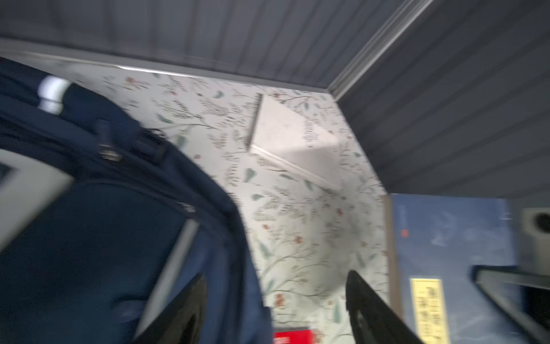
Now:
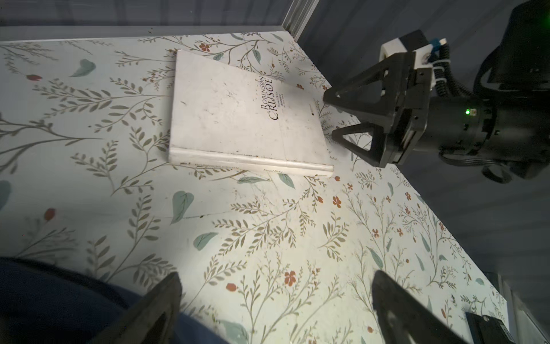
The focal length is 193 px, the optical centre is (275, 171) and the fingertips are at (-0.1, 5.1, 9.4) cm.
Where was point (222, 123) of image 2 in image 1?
[279, 140]
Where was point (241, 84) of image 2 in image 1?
[293, 121]
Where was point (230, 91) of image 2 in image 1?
[286, 123]
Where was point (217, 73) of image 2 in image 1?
[281, 111]
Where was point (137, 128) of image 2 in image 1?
[236, 130]
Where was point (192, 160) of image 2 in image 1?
[260, 154]
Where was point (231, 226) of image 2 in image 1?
[271, 197]
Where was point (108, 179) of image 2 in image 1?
[220, 150]
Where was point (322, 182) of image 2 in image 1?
[332, 195]
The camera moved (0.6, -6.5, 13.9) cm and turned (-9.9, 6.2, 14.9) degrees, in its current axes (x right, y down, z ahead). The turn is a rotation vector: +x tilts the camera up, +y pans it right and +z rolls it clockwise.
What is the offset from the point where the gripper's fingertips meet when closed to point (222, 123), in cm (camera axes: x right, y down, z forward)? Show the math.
Same point in image 1: (279, 140)
Lens distortion: small
Without the rotation = (279, 140) rotated by (9.9, -6.2, -14.9) degrees = (245, 107)
Disparity in x = 245 - 222 = 23 px
Pixels from centre = 245 - 275 = -30 px
Depth = (focal length · move right - pixels from centre · move ahead) / disparity = (193 · 0.6 - (-30) · 13.9) / 23 = (115.8 - (-417)) / 23 = 532.8 / 23 = 23.2 cm
Right of the camera ≈ -6.3 cm
Down from the camera ≈ -5.4 cm
From the fingertips = (right, down, depth) - fingertips = (-6.3, -5.4, 23.2) - (-0.1, 5.1, 9.4) = (-6.2, -10.5, 13.8) cm
Is that point where the fingertips would close? no
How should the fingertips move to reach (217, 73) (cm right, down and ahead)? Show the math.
Same point in image 1: (281, 111)
Lens distortion: small, but non-square pixels can throw off triangulation
Depth ≈ 26.1 cm
Right of the camera ≈ -7.9 cm
Down from the camera ≈ -12.5 cm
From the fingertips = (right, down, depth) - fingertips = (-7.9, -12.5, 26.1) - (-0.1, 5.1, 9.4) = (-7.8, -17.6, 16.7) cm
Is that point where the fingertips would close? no
